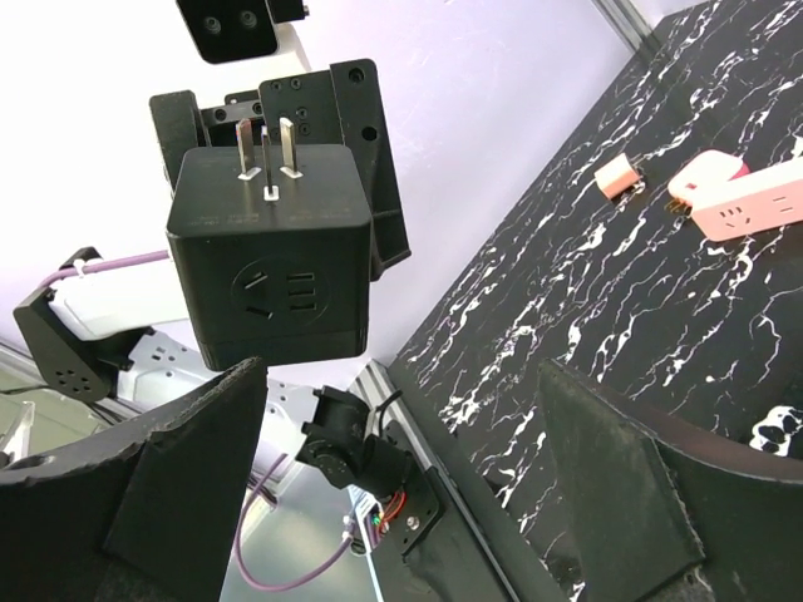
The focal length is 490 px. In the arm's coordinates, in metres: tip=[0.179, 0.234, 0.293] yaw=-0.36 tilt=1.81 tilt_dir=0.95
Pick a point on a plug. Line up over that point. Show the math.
Plug: pixel (271, 243)
Where the gripper would land: below the image
Gap right in the image ≈ 0.002 m
Gap up in the image ≈ 0.011 m
Image right, in the arm's axes = (cos(yaw), sin(yaw)) = (cos(-0.36), sin(-0.36)) = (0.936, -0.352)
Image up, in the arm's axes = (-sin(yaw), cos(yaw)) = (0.352, 0.936)
Move = gap right · image right + gap up · image up = 0.002 · (0.936, -0.352) + 0.011 · (0.352, 0.936) = (0.006, 0.010) m
Target = tip + move = (0.179, 0.234) + (0.006, 0.010) = (0.185, 0.244) m
Distance to move = √(0.006² + 0.010²) = 0.012 m
Lined up to begin with (within 0.02 m)? 0.012 < 0.02, so yes
